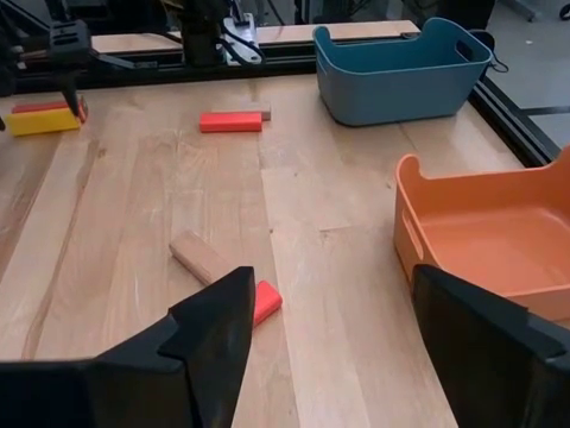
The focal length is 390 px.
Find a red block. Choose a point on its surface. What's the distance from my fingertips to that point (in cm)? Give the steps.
Where the fingertips would meet: at (336, 281), depth ≈ 10.9 cm
Red block: at (216, 123), depth ≈ 46.4 cm
Forward = object depth - fingertip depth = 46.4 - 10.9 = 35.5 cm
Right of the fingertips ≈ -11.0 cm
Down from the fingertips ≈ -13.1 cm
Straight-line distance = √(forward² + right² + down²) = √(35.5² + (-11.0)² + (-13.1)²) = 39.4 cm
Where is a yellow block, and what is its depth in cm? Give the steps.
Position in the image: (50, 120)
Edges: (7, 126), (75, 117)
Apparent size = √((75 - 7)² + (126 - 117)²) = 69 px
Physical size ≈ 7.7 cm
Depth = focal length · physical size / apparent size = 390 · 7.7 / 69 = 43.5 cm
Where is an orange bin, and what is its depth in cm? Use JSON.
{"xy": [532, 231], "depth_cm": 36.4}
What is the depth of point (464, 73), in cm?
44.5
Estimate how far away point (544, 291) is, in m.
0.23
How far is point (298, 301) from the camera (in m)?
0.31
